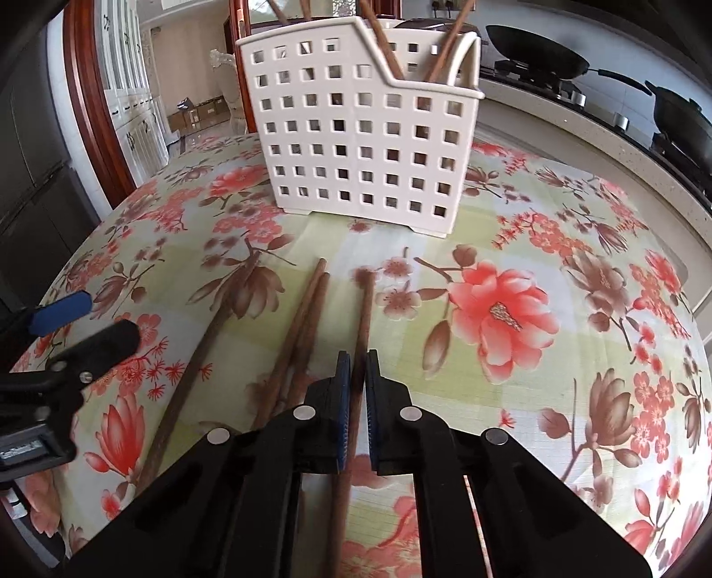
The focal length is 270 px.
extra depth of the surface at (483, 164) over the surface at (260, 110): 136 millimeters
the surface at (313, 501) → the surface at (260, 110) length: 225 millimeters
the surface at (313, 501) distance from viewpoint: 92 millimeters
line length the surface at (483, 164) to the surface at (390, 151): 198 millimeters
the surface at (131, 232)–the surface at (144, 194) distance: 118 millimeters
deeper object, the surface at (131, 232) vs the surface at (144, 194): The surface at (144, 194)
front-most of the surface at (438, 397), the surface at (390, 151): The surface at (438, 397)
